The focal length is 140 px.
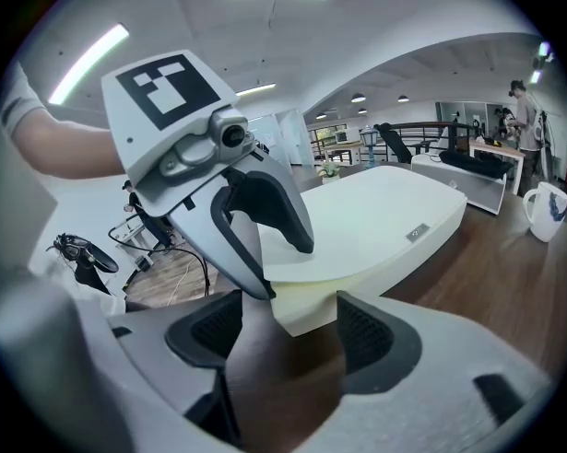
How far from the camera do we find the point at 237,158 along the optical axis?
11.6cm

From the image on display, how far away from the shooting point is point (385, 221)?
0.141m

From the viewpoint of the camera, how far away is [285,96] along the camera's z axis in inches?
146.29

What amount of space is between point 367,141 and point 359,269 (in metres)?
0.591

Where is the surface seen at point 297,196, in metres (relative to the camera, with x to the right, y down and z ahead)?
(0.014, -0.031, 0.139)

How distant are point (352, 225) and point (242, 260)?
0.422 feet

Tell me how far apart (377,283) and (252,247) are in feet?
0.802

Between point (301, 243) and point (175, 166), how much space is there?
0.134m

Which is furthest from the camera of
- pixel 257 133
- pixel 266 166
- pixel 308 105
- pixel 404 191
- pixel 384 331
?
pixel 257 133

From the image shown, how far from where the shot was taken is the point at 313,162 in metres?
4.912

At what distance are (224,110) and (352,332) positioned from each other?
17.4cm

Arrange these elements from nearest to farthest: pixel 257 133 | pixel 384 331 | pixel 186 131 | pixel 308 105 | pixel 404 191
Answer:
1. pixel 384 331
2. pixel 186 131
3. pixel 404 191
4. pixel 308 105
5. pixel 257 133

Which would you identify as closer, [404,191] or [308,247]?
[308,247]

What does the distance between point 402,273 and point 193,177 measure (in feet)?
0.749

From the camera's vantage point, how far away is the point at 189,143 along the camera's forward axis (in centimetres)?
9.1

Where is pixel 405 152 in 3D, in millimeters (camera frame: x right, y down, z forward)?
(1643, -1002, 1370)

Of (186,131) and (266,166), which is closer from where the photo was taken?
(186,131)

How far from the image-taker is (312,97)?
3.258 metres

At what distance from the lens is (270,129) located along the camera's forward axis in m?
4.298

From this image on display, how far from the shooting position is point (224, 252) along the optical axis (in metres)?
0.106

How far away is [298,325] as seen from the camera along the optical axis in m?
0.112

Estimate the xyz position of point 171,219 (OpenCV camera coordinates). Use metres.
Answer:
(-0.090, -0.005, 0.094)

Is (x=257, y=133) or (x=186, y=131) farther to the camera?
(x=257, y=133)
